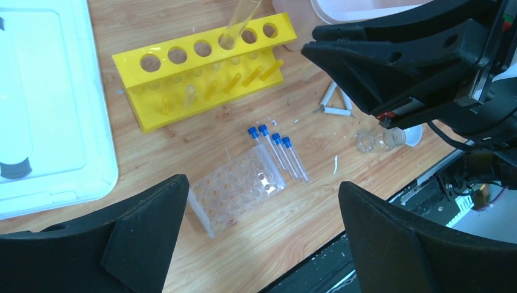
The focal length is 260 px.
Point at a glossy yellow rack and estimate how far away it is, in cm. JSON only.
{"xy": [214, 79], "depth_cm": 39.7}
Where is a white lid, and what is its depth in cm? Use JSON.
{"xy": [54, 121], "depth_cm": 33.1}
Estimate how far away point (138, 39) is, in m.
0.377
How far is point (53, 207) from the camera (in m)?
0.320
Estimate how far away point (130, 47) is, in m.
0.372
